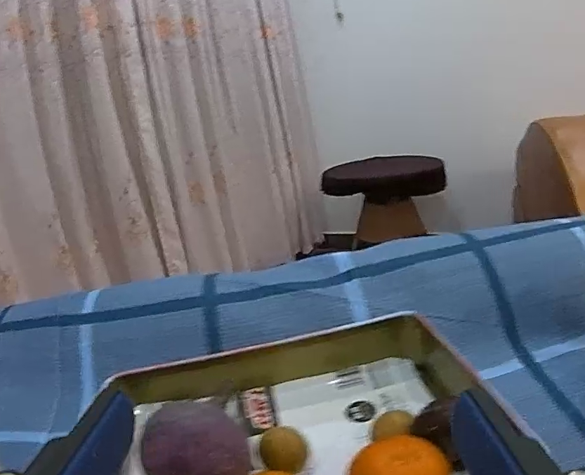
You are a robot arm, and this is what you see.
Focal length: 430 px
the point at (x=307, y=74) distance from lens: 247 centimetres
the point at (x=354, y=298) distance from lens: 30 centimetres
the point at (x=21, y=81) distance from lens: 100 centimetres
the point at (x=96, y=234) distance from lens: 131 centimetres
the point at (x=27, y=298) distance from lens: 107 centimetres
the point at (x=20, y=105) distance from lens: 101 centimetres
